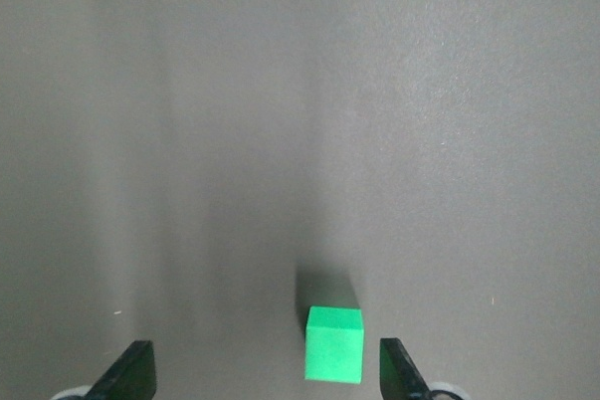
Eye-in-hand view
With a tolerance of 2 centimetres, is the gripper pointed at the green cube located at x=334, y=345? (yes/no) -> no
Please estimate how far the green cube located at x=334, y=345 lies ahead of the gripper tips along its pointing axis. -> 7.4 centimetres
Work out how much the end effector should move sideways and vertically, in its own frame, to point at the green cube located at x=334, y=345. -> 3.6 centimetres right, 2.3 centimetres down
